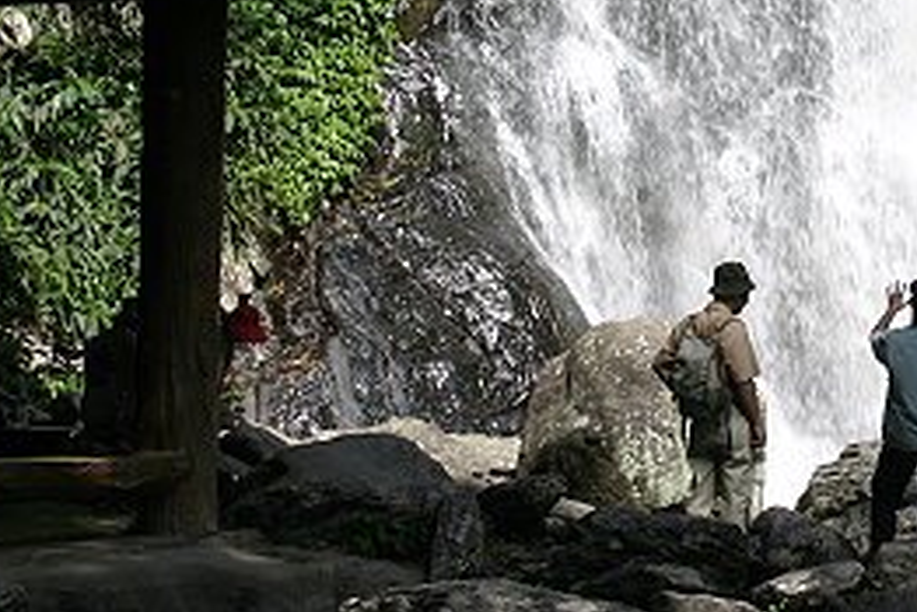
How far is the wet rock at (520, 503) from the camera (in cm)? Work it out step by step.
Edges: (476, 497), (562, 496)
Actual size ≈ 36.8 cm
Size in pixels = √((562 − 476)² + (497 − 496)²) = 86 px
Focal length ≈ 2840 px
Depth = focal length × actual size / size in pixels = 2840 × 36.8 / 86 = 1215.3 cm
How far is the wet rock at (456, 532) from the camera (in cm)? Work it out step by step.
Edges: (460, 485), (453, 579)
Actual size ≈ 33.2 cm
Size in pixels = √((460 − 453)² + (579 − 485)²) = 94 px
Depth = focal length × actual size / size in pixels = 2840 × 33.2 / 94 = 1003.1 cm
